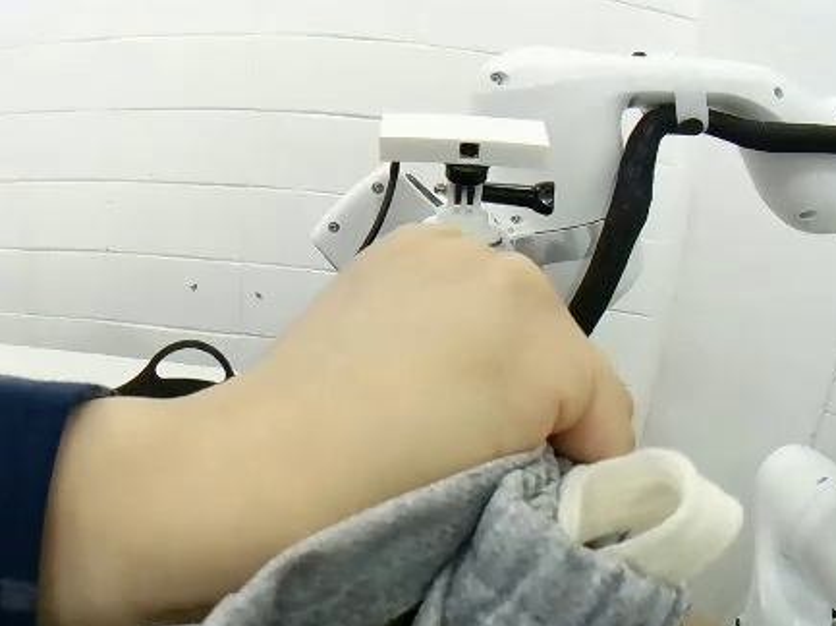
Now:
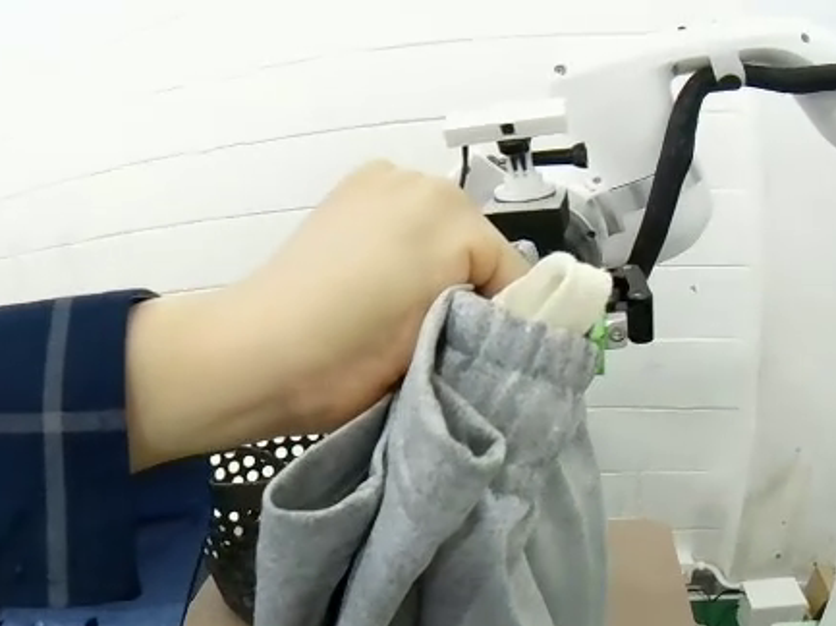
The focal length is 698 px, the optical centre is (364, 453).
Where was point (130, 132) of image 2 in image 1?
[49, 76]
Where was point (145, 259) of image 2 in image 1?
[46, 212]
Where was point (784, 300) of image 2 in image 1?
[683, 355]
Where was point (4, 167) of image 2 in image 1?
out of view
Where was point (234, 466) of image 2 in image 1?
hidden
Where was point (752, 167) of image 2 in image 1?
[675, 220]
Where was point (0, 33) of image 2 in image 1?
out of view
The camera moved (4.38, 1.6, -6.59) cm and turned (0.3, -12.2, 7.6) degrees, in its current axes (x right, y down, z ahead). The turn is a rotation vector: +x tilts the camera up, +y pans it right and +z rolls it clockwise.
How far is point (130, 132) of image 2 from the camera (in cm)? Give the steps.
Match in image 1: (49, 76)
Lens distortion: too large to triangulate
Depth ≈ 170.5 cm
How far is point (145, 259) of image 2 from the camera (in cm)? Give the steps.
Match in image 1: (46, 212)
Lens distortion: too large to triangulate
Depth ≈ 184.9 cm
